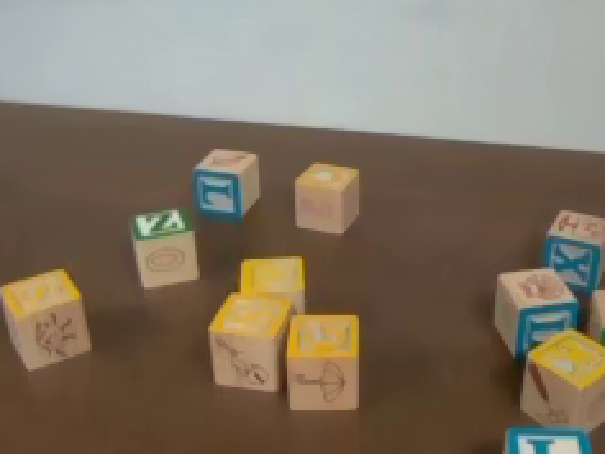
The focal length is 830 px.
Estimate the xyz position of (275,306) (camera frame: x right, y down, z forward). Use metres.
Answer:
(-0.011, 0.036, 0.386)

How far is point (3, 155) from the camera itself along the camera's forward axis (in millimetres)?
624

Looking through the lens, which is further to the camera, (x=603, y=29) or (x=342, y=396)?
(x=603, y=29)

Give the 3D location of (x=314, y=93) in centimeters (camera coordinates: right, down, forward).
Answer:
(1.0, -10.2, 64.2)

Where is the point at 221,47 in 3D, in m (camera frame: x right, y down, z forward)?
(-0.060, -0.137, 0.646)

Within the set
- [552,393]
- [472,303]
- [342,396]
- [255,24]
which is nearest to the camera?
[552,393]

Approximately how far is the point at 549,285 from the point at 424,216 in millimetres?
145

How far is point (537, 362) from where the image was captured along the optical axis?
13.49 inches

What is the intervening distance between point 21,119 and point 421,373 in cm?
43.2

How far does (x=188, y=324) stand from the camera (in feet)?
1.416

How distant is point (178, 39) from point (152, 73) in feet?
0.123

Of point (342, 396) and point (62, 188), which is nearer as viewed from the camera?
point (342, 396)

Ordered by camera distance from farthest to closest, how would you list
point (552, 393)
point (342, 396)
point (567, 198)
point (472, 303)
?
point (567, 198) > point (472, 303) > point (342, 396) > point (552, 393)

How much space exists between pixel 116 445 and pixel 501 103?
380 millimetres

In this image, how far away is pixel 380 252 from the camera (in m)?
0.489

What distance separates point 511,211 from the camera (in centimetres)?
52.5

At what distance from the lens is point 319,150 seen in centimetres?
61.9

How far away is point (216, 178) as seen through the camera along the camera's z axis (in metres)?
0.521

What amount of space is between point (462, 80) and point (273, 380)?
31.5 centimetres

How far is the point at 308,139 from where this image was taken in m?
0.634

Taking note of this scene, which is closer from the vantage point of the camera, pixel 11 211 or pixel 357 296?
pixel 357 296

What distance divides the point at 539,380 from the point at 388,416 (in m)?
0.068

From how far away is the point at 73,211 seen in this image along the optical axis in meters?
0.544
